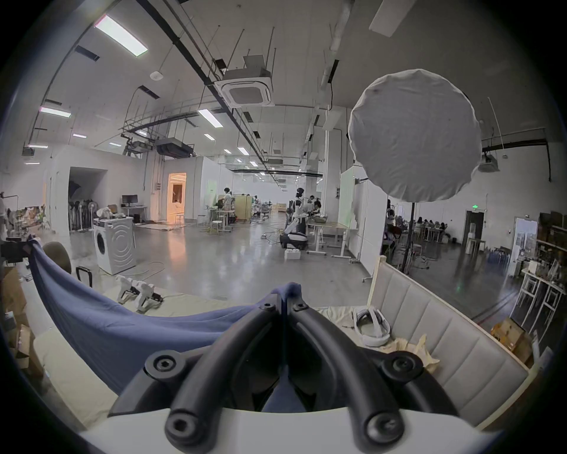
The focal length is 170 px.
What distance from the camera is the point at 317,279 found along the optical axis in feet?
8.624

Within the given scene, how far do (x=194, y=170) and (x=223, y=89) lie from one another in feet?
16.158

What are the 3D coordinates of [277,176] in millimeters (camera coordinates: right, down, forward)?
(-269, -2210, 7149)

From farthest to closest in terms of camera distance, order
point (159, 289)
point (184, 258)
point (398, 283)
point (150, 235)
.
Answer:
point (150, 235) → point (184, 258) → point (159, 289) → point (398, 283)

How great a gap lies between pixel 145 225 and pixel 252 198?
4753 millimetres

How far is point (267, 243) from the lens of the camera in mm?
4735

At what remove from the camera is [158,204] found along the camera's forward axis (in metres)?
6.313

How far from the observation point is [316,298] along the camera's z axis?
205.3cm

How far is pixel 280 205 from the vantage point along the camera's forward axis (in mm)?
7253

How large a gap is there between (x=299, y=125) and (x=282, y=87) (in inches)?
96.14

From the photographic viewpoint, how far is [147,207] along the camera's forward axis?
18.922ft

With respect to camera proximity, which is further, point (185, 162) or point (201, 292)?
point (185, 162)

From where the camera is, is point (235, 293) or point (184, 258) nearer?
point (235, 293)

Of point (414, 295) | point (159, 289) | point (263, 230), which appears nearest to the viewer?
point (414, 295)

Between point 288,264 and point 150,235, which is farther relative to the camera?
point 150,235

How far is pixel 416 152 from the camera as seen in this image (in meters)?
0.680

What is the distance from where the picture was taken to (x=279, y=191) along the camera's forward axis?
23.676 ft

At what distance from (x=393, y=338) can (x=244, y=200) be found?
6.936m

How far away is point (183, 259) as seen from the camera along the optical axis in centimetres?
292.7

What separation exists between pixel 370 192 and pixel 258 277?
259.0cm

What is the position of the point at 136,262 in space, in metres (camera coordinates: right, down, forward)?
(-2.755, 0.659, 2.314)

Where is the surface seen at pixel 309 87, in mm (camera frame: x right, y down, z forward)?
(863, -4625, 4273)

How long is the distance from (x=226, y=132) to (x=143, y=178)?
4341mm
